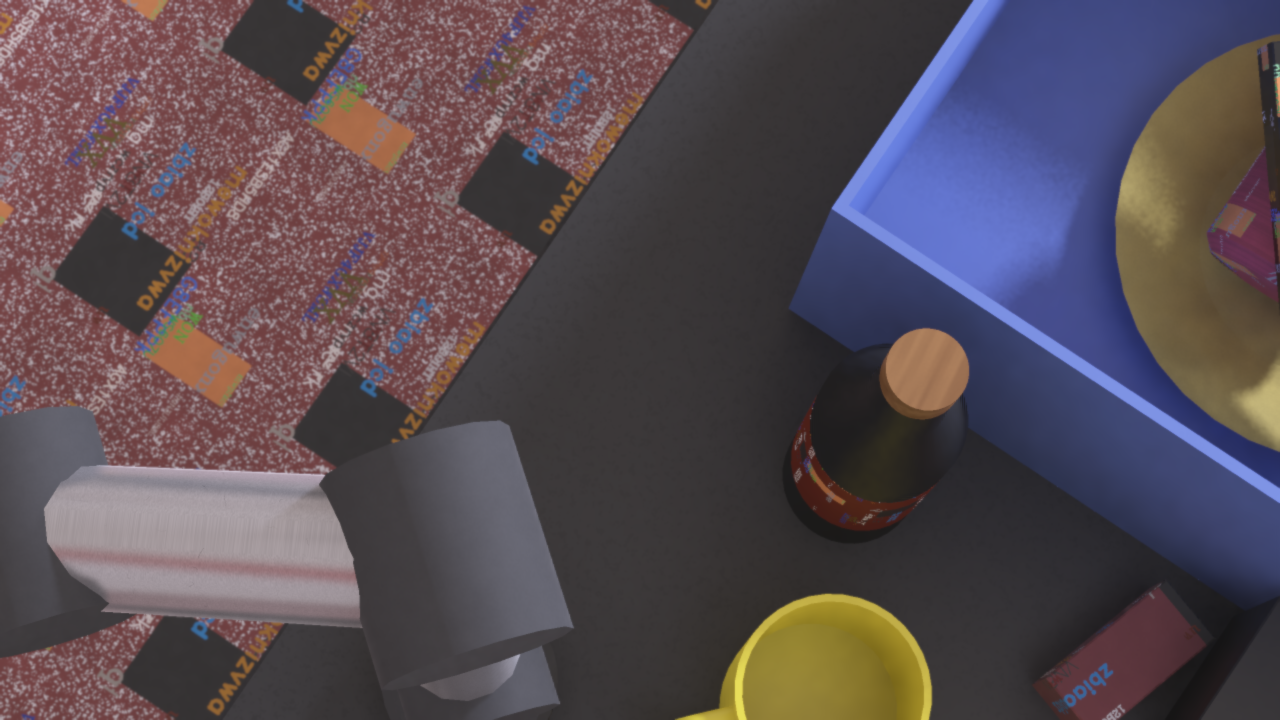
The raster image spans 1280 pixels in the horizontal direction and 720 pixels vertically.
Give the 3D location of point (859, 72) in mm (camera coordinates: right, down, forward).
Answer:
(100, -131, 1230)

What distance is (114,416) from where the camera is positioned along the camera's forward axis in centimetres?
212.7

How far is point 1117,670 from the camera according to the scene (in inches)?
45.07

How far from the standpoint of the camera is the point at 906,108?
1049mm

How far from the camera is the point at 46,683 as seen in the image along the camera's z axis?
2.082m

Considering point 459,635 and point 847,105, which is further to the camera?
point 847,105

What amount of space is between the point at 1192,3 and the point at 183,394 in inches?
43.32

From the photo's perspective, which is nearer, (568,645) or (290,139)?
(568,645)

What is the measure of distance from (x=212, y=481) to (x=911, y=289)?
376 mm

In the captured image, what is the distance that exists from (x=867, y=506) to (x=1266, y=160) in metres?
0.233

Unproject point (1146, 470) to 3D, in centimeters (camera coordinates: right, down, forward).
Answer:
(20.5, 4.5, 109.1)

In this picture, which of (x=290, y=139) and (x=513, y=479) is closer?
(x=513, y=479)

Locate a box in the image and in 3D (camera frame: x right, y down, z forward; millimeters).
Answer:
[1126, 658], at (207, 127, 1146)

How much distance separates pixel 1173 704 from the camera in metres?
1.176

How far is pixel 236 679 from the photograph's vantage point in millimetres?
2089

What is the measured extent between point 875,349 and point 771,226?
0.175m

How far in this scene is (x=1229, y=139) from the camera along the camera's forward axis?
1220mm

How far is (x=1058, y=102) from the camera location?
1.228 meters
